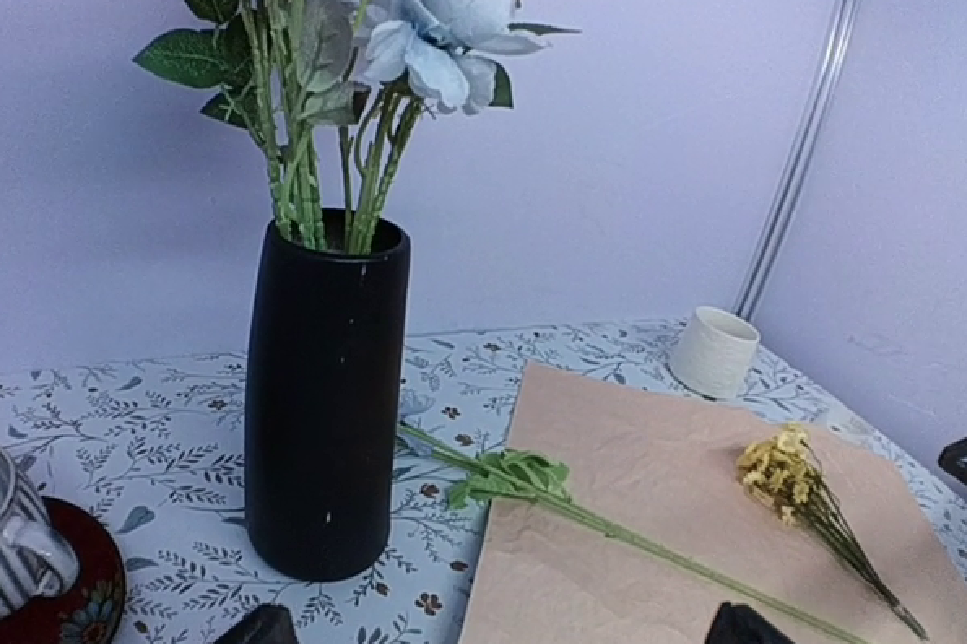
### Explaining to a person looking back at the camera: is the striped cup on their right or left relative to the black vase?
Right.

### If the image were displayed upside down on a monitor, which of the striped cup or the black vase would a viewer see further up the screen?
The striped cup.

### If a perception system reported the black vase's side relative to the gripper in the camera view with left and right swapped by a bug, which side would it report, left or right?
Right.

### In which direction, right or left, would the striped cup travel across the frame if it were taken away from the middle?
Left.

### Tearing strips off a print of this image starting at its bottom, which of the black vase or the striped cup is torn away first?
The striped cup.

